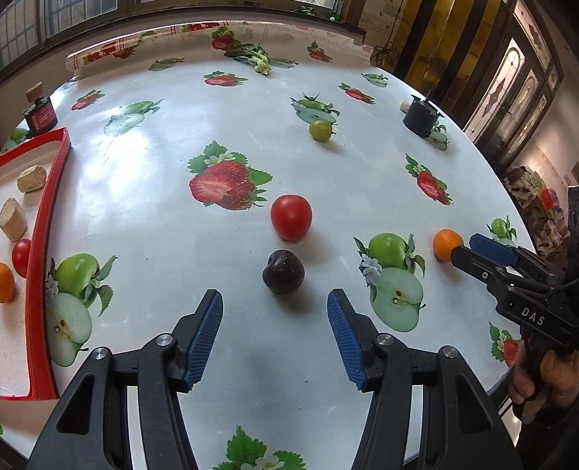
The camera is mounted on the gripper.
Looking at this photo, what's the depth of the desk at (165, 110), in centimeters? Just the number.
25.0

what's the real distance point (418, 150) to the desk at (165, 110)
Give it in centimeters. Just the number.
38.7

Pick the farther one: point (418, 150) or point (208, 216).
point (418, 150)

